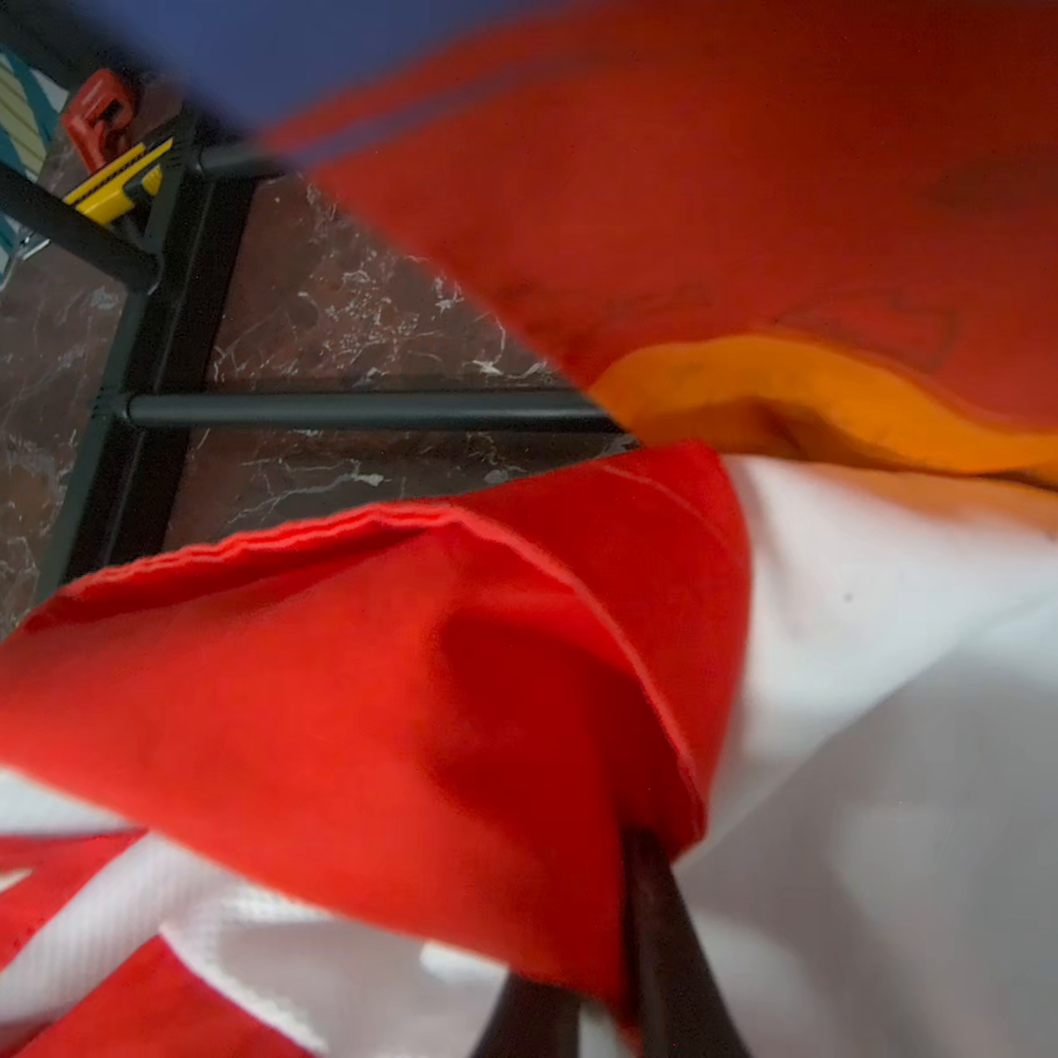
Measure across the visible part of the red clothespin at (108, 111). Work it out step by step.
Real size ≈ 6.0 cm
Edge pixels: (73, 142), (132, 91)
Apparent size = sqrt((132 - 73)^2 + (142 - 91)^2) = 78 px
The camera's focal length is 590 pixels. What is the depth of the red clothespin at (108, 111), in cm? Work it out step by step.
Depth = focal length * real size / apparent size = 590 * 6.0 / 78 = 45.4 cm
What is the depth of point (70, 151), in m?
0.498
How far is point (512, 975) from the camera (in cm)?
6.7
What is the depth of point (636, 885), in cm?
8.0
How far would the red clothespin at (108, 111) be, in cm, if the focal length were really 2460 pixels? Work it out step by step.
Depth = focal length * real size / apparent size = 2460 * 6.0 / 78 = 189.2 cm
